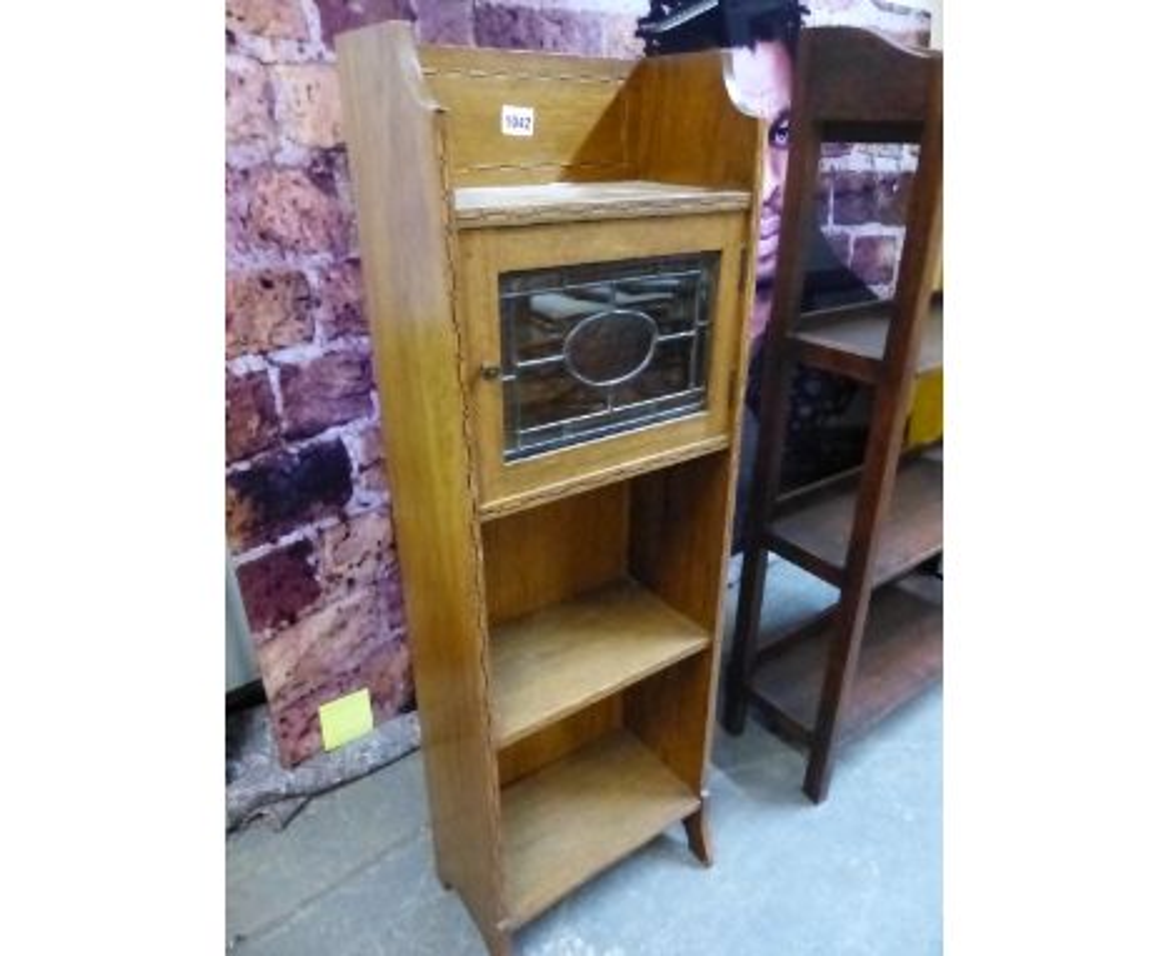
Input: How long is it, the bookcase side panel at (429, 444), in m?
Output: Roughly 1.17 metres.
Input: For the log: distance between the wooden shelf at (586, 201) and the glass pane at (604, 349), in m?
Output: Roughly 0.20 metres.
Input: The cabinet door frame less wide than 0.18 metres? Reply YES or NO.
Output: NO.
